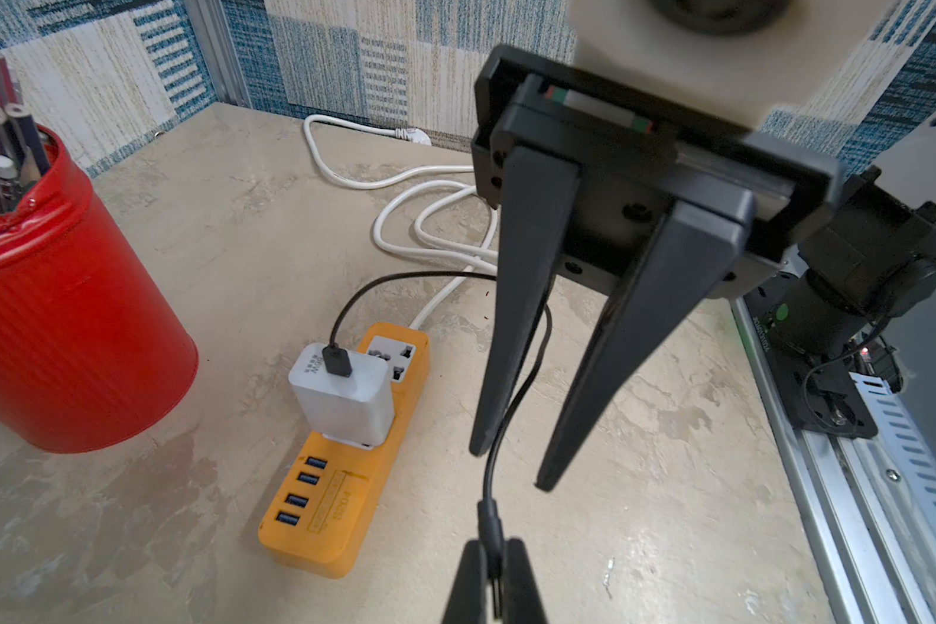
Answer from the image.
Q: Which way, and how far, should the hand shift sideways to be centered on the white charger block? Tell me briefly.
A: My estimate is 84mm left.
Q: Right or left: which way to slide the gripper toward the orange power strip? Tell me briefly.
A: Looks like left.
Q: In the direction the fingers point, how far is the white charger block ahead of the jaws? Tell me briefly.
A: The white charger block is 117mm ahead.
